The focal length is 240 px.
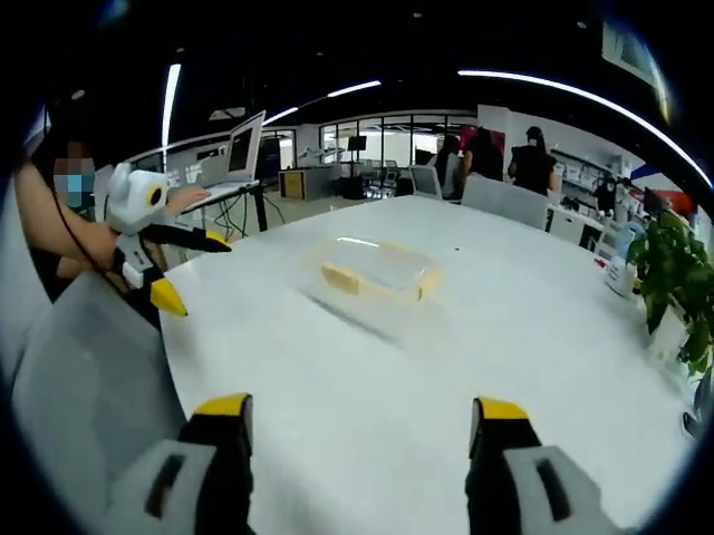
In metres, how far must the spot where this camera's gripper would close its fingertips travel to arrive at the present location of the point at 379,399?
0.10

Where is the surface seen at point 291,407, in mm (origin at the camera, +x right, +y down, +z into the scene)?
(-64, 118, 197)

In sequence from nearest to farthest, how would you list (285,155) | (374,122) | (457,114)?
1. (457,114)
2. (374,122)
3. (285,155)

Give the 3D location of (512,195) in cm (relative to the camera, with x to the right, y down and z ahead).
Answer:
(73.2, -42.5, 88.0)

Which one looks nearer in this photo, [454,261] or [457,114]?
[454,261]

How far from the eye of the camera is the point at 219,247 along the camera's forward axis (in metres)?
0.31

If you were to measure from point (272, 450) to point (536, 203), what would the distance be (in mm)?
1230

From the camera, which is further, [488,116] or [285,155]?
[285,155]

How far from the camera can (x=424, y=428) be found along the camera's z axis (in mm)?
177

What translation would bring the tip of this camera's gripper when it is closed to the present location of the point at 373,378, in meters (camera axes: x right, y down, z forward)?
(0.004, 0.042, 0.102)

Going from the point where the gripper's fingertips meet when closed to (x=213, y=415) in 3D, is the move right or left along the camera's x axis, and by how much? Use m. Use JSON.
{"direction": "left", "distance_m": 0.072}

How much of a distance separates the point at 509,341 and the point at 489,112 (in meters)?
4.49

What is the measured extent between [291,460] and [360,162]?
16.643 ft

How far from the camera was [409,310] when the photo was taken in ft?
1.07

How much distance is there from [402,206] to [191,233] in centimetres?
81.0

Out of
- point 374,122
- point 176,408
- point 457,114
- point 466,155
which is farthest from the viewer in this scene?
point 374,122

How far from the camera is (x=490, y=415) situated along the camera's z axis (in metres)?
0.08

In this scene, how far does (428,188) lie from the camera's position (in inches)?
77.03

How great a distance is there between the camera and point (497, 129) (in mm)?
2851

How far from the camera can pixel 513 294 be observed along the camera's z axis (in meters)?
0.36

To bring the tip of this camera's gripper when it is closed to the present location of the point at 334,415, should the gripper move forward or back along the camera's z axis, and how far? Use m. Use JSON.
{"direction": "forward", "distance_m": 0.064}

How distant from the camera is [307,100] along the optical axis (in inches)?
147.48

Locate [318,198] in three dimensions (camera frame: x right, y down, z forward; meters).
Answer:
(-0.810, -1.743, 4.483)

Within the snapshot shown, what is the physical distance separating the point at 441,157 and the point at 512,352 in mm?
2260

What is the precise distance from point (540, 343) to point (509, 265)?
0.26m

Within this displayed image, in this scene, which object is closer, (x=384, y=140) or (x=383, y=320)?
(x=383, y=320)

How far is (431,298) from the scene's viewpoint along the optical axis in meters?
0.35
